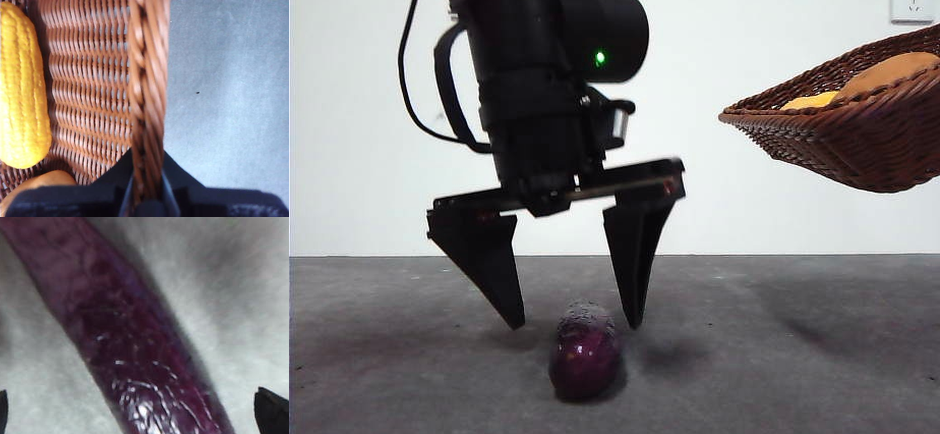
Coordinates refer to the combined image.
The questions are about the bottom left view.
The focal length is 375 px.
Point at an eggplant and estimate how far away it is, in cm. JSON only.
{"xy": [127, 368], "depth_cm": 12.5}
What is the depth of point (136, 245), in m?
0.15
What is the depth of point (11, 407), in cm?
15.5
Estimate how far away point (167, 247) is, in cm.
15.1
